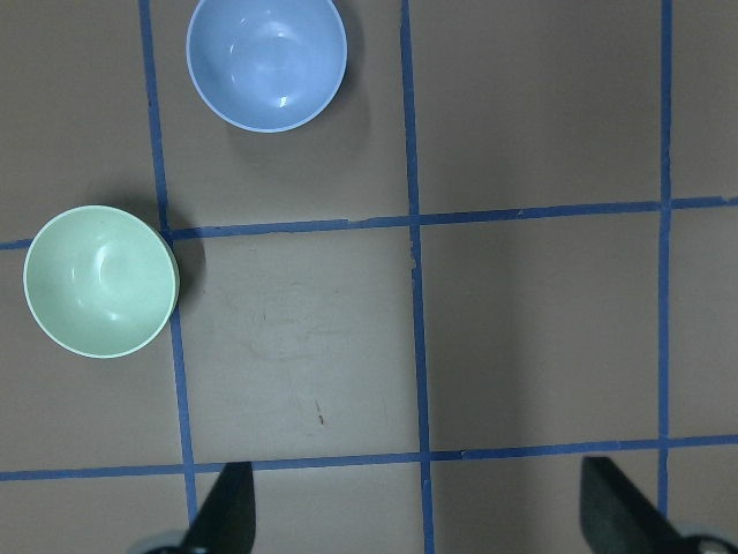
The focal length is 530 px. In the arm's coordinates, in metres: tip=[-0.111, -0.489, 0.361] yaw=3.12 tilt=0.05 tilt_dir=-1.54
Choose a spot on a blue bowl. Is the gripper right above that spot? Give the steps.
Blue bowl: at (265, 58)
Where the gripper would land: (389, 313)
Gap right in the image ≈ -0.109 m
Gap up in the image ≈ 0.243 m
Image right, in the arm's axes = (cos(yaw), sin(yaw)) = (cos(3.12), sin(3.12)) = (-1.000, 0.022)
Image up, in the arm's axes = (-sin(yaw), cos(yaw)) = (-0.022, -1.000)
Move = gap right × image right + gap up × image up = -0.109 × (-1.000, 0.022) + 0.243 × (-0.022, -1.000) = (0.104, -0.245) m
Goal = tip + move = (-0.111, -0.489) + (0.104, -0.245) = (-0.007, -0.734) m
Distance to move = √(0.104² + (-0.245)²) = 0.266 m
Lined up (within 0.02 m)? 0.266 ≥ 0.02, so no
